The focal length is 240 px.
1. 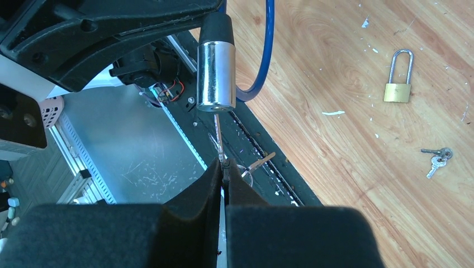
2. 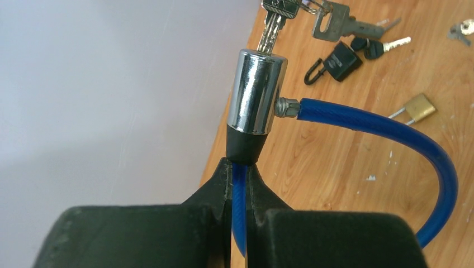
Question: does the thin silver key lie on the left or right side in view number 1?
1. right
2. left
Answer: 1. right

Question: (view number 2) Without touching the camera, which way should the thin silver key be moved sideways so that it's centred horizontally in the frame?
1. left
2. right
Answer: 1. left

